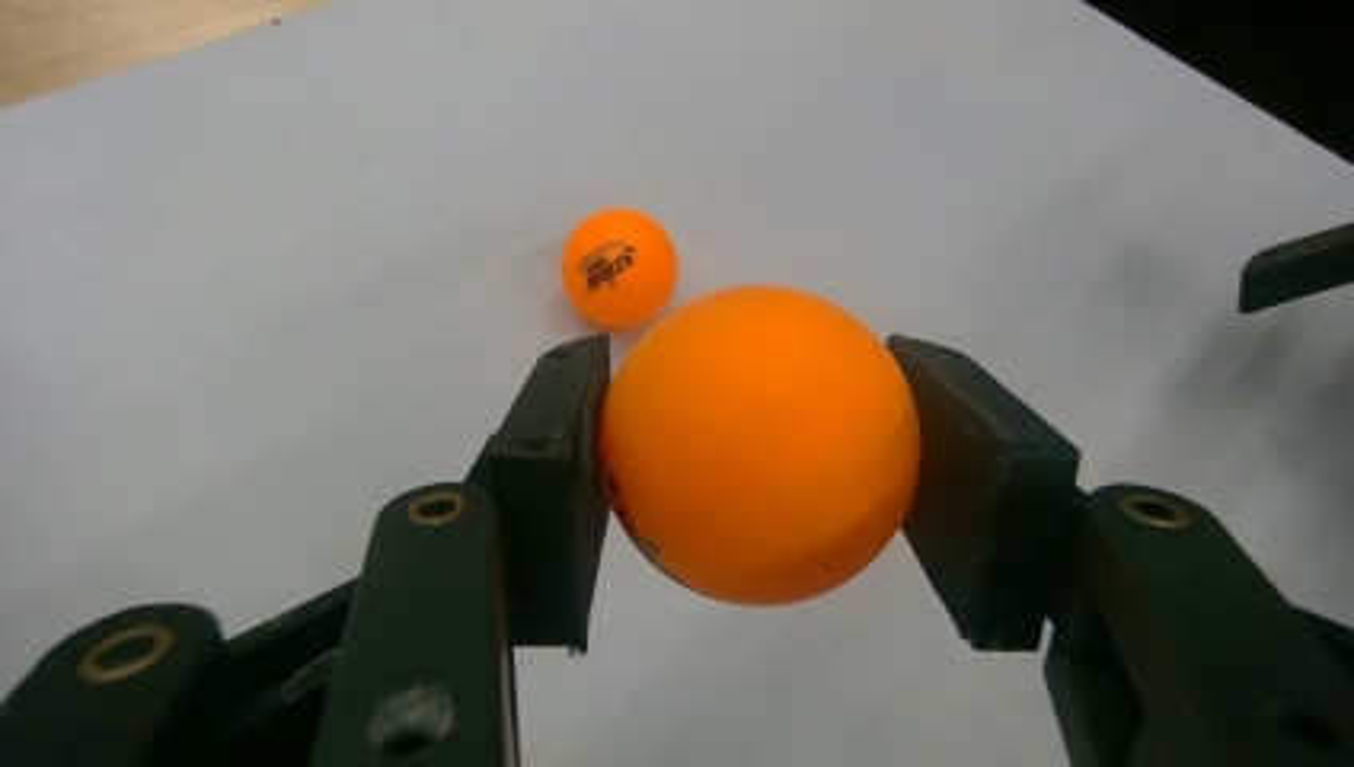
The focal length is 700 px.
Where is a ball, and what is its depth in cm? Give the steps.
Location: (617, 260)
Edge pixels: (617, 209), (617, 327)
Size in the image = 327 − 209 = 118 px
True size ≈ 3.9 cm
Depth = focal length × true size / size in the image = 700 × 3.9 / 118 = 23.1 cm
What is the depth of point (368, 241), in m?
0.251
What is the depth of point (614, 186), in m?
0.285
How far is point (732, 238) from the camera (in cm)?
28.1
